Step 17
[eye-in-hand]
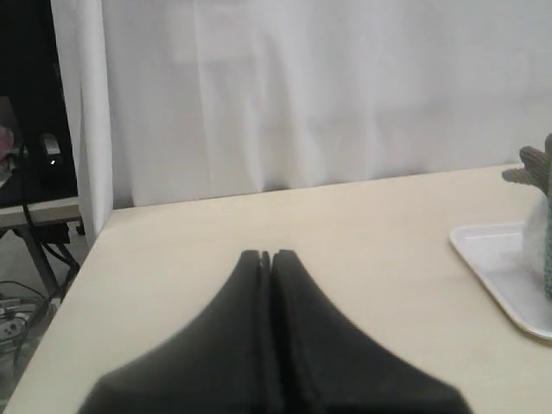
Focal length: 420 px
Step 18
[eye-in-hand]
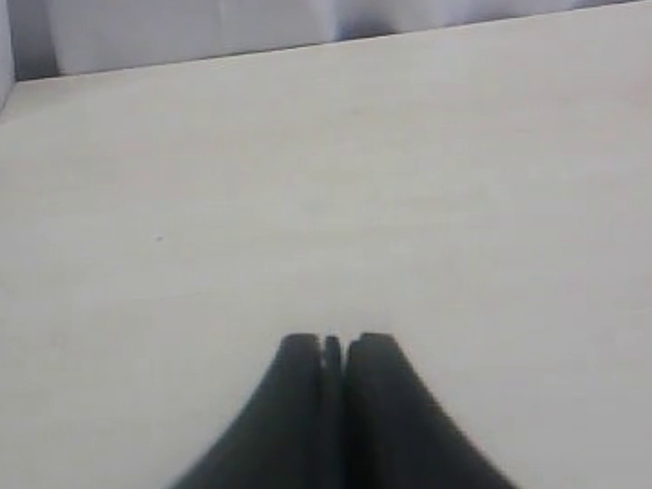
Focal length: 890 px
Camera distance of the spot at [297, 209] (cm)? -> 49.1cm
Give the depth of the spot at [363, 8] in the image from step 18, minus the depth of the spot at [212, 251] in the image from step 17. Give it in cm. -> 10.5cm
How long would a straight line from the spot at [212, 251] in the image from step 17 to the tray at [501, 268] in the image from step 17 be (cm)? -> 33.8cm
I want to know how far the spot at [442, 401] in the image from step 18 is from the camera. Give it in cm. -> 36.6cm
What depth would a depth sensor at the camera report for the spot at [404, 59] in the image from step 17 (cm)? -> 63.4cm
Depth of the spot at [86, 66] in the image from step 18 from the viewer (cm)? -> 66.2cm
